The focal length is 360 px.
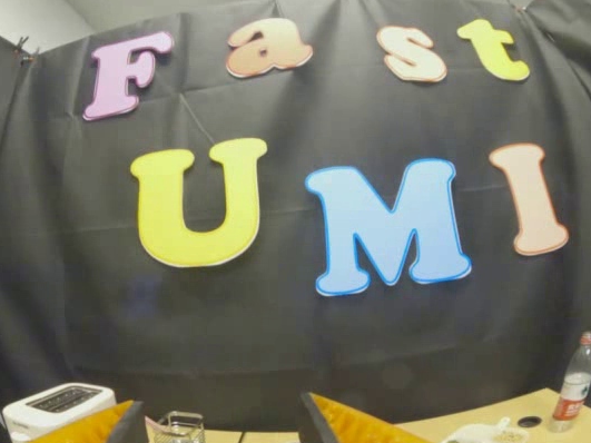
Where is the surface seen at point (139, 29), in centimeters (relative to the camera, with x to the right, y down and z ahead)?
(-50.0, -76.7, 97.8)

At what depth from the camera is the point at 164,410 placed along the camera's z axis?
0.708 meters

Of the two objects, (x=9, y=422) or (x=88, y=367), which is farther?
(x=88, y=367)

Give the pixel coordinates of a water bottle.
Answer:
(572, 382)

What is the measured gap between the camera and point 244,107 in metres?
0.875

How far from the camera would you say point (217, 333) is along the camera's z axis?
0.755 meters

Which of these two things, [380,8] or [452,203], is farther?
[380,8]

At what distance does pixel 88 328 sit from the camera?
2.464 feet

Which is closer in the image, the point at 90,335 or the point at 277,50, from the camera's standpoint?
the point at 90,335

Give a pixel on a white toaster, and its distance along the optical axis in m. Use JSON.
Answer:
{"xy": [56, 406], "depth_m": 0.430}

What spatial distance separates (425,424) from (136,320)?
736mm

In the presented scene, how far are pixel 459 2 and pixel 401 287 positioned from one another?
3.778 feet

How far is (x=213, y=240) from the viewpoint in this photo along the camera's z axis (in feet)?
2.627

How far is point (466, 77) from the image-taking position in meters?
0.891

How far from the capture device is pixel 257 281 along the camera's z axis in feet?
2.565

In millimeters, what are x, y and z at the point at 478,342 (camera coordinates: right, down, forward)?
(452, 316, 730)

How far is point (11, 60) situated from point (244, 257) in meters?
1.273

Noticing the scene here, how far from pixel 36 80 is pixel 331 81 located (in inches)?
40.35

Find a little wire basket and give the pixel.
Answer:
(179,439)

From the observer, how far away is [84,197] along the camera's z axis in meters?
0.821
